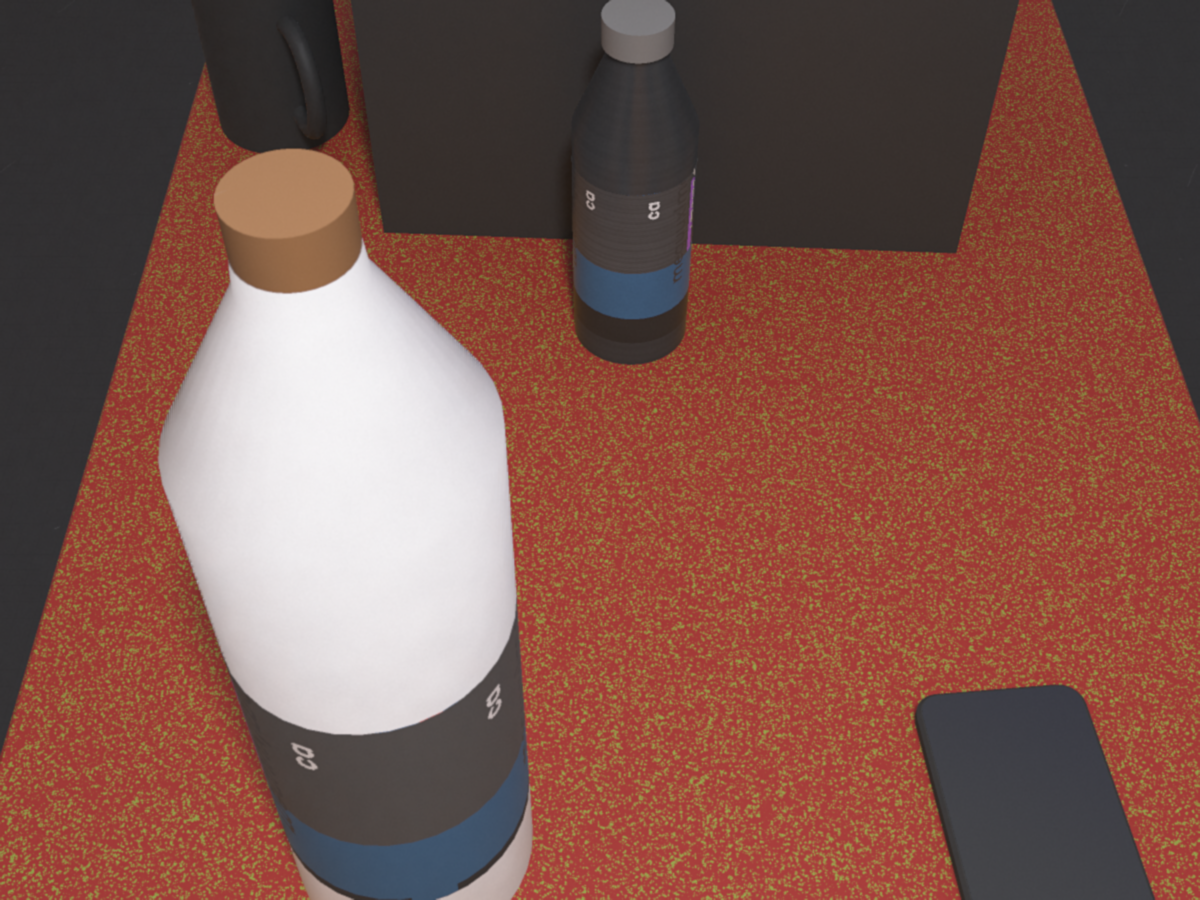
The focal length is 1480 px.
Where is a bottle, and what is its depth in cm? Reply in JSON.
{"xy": [355, 550], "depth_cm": 35.0}
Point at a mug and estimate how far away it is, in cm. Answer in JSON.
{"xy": [272, 70], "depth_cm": 77.9}
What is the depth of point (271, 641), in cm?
37.9
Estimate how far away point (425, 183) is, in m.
0.751
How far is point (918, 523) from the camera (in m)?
0.654
